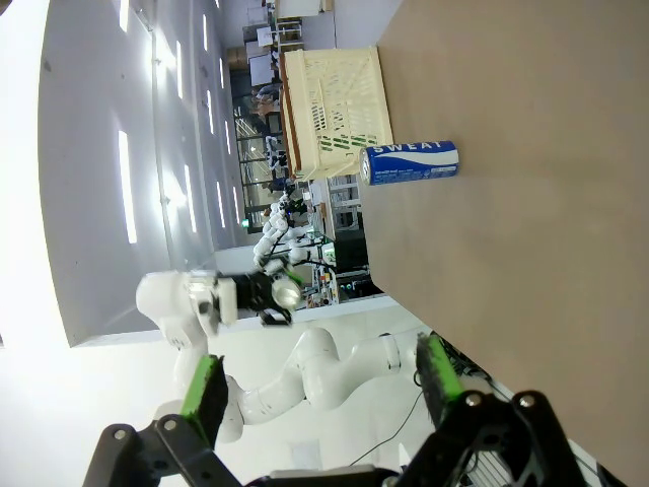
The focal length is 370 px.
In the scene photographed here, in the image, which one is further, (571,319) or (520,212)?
(520,212)

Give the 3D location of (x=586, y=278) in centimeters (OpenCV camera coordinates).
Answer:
(23.2, 2.6, 26.2)

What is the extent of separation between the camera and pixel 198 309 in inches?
25.12

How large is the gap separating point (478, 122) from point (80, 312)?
252.3 cm

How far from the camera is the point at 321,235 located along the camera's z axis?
136.62 inches

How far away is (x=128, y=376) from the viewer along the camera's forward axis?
185.6cm

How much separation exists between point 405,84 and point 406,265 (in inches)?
15.00

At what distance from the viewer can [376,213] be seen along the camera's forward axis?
952mm

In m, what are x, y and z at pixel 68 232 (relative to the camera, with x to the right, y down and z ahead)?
(-1.715, -0.112, 2.007)

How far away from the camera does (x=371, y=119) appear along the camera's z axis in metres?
0.706

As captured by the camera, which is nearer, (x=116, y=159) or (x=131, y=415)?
(x=131, y=415)

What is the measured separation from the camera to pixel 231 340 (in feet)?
5.726

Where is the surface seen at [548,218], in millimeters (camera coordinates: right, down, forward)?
(219, -30, 309)

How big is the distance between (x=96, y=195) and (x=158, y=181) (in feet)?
4.988

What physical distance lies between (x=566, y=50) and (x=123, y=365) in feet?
7.564

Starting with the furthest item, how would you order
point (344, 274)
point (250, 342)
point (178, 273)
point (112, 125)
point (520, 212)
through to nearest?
point (344, 274)
point (112, 125)
point (250, 342)
point (178, 273)
point (520, 212)

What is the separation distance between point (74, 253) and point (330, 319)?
1.774 metres

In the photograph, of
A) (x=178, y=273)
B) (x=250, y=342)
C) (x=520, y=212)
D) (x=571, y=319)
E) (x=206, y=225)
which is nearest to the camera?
(x=571, y=319)

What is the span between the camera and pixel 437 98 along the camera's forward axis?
0.491m

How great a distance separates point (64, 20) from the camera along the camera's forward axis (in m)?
1.756

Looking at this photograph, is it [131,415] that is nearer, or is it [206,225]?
[131,415]

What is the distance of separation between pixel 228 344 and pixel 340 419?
0.745 metres

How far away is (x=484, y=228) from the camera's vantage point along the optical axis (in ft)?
1.435
